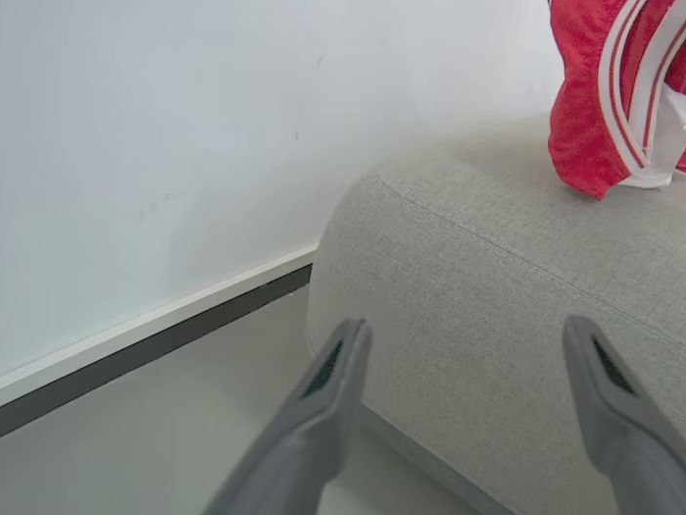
Between the surface at (130, 507) and the red jersey located at (624, 69), what's the distance? Round it.

approximately 0.60m

How much distance separates the camera from the grey sofa located at (660, 312)? Round it.

approximately 0.31m

depth of the red jersey located at (624, 69)
Round it.

approximately 0.34m

Camera distance of the surface at (645, 419)? Round it.

approximately 0.07m

